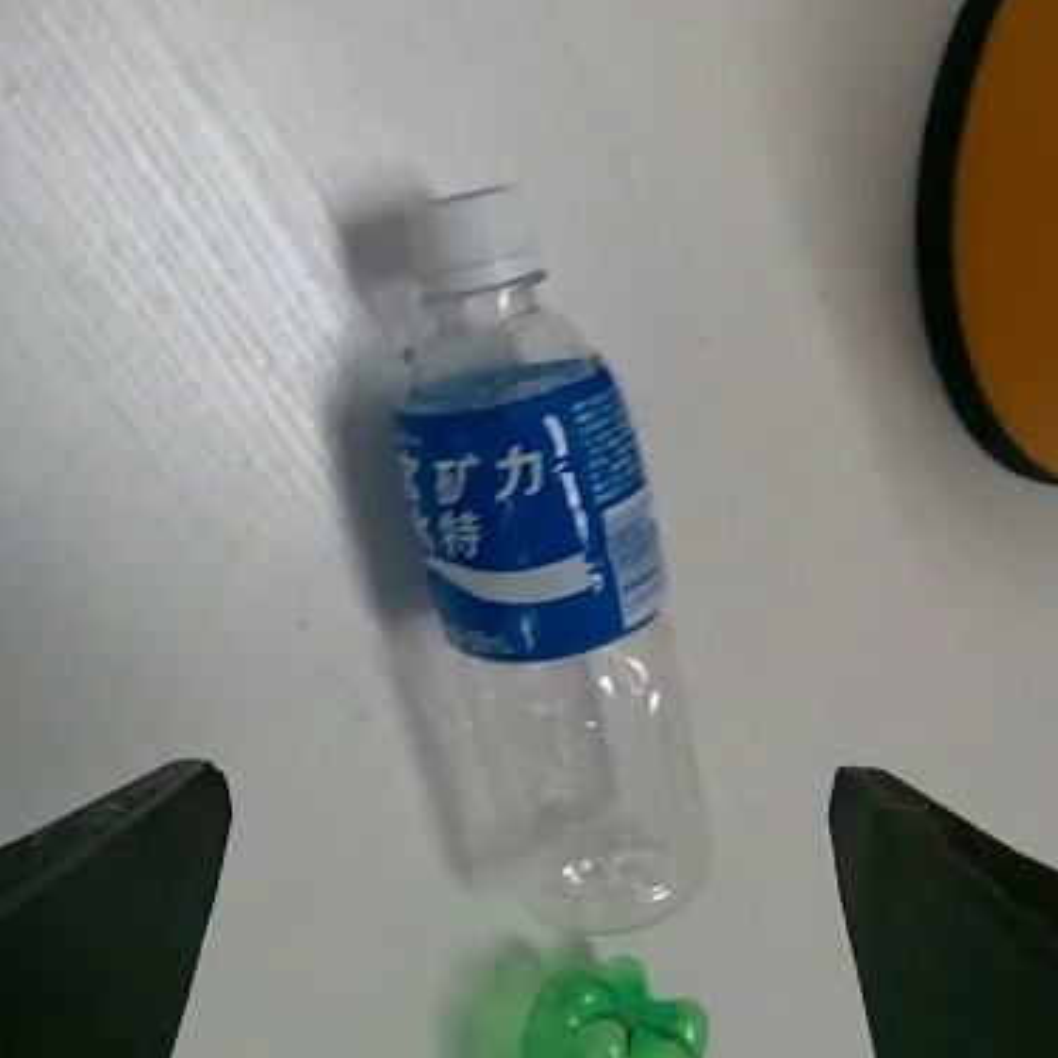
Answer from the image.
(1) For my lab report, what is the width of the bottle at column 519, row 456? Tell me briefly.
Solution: roughly 6.1 centimetres
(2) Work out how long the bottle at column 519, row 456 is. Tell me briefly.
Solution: It's 20.8 centimetres long.
